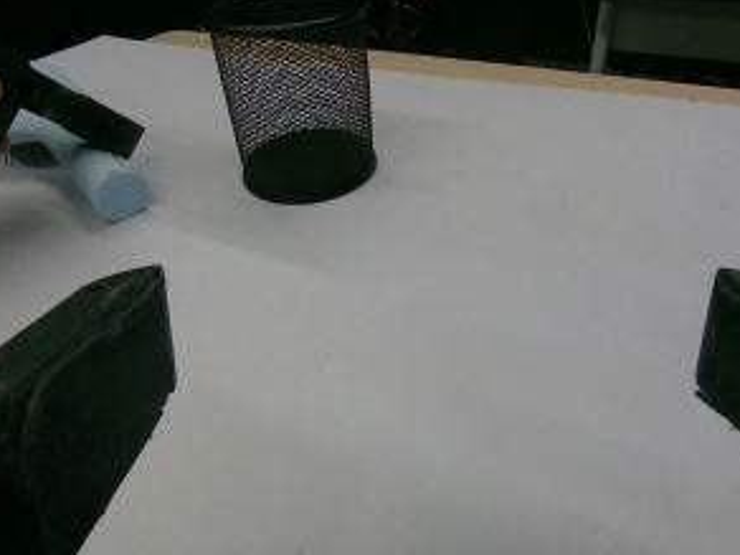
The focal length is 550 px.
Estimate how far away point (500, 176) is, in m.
0.322
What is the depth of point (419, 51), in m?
2.005
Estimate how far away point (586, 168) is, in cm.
32.1
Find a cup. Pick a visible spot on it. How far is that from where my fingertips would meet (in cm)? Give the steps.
Where the fingertips would meet: at (427, 282), depth ≈ 11.2 cm
Cup: at (285, 29), depth ≈ 25.3 cm
Ahead = object depth - fingertip depth = 25.3 - 11.2 = 14.1 cm
Right of the fingertips ≈ -5.4 cm
Down from the fingertips ≈ -10.8 cm
Distance = √(ahead² + right² + down²) = √(14.1² + (-5.4)² + (-10.8)²) = 18.6 cm
